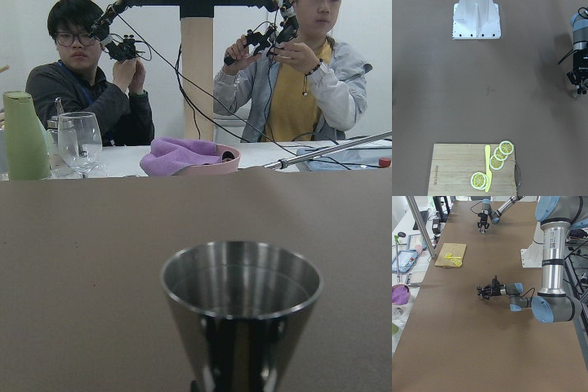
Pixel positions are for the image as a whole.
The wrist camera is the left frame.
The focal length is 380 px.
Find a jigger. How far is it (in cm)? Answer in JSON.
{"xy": [240, 298], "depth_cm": 19.2}
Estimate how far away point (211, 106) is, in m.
1.193
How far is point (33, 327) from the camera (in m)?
0.287
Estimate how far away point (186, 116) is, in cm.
118.9
